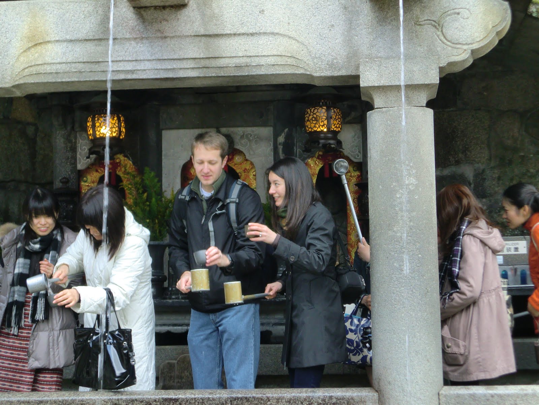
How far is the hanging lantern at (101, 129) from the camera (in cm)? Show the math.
Opposite edges: (86, 126), (125, 126)
Real size: about 37.2 cm
Size in pixels = 125 - 86 = 39 px
Focal length: about 640 px
Depth = focal length * real size / size in pixels = 640 * 37.2 / 39 = 610.5 cm
